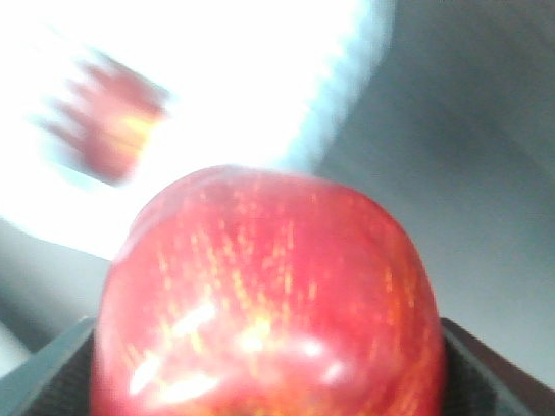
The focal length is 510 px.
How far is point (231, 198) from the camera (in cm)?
10.2
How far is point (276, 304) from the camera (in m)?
0.087
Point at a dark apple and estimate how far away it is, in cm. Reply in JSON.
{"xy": [268, 357], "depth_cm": 8.4}
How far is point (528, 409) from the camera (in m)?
0.079
